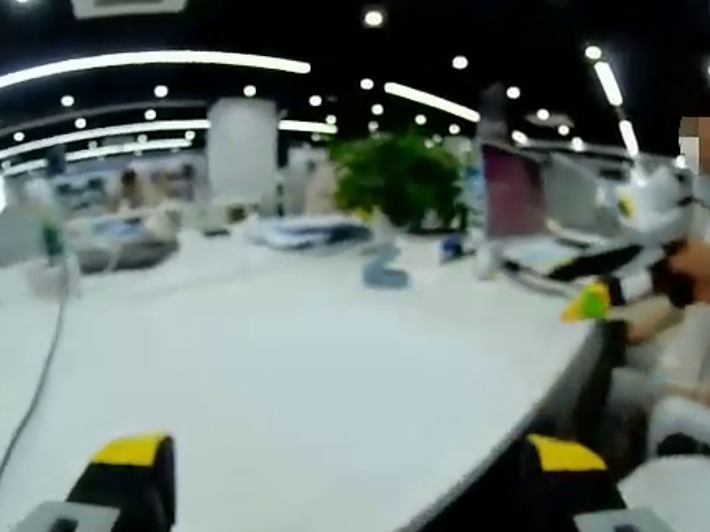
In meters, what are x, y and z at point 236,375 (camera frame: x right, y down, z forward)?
(-0.103, 0.093, 0.264)

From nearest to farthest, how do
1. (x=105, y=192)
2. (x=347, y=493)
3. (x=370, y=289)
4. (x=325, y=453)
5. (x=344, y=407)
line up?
(x=347, y=493) < (x=325, y=453) < (x=344, y=407) < (x=370, y=289) < (x=105, y=192)

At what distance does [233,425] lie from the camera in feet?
0.660

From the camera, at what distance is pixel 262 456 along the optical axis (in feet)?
0.576

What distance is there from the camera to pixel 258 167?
204.02 inches

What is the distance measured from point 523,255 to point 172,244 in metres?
0.848

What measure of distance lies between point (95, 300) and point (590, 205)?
6104 mm

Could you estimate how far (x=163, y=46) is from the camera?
284.6 centimetres

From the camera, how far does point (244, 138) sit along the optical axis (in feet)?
16.386

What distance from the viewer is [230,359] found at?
289 mm

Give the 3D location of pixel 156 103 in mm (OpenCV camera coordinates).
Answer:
(-3081, -2584, 4088)

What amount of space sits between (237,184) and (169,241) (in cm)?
464.3

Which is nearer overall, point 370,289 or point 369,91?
point 370,289

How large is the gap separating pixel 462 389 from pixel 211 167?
5.362m

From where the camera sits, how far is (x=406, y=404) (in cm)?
23.0

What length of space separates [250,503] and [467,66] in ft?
16.771

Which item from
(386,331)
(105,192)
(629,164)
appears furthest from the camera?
(629,164)

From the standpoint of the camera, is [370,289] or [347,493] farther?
[370,289]

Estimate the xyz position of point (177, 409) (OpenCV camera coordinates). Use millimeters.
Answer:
(-136, 106, 209)

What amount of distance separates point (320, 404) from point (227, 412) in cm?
7.1

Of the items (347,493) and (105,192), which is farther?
(105,192)

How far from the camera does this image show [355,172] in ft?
2.153

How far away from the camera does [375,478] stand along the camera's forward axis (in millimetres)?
162
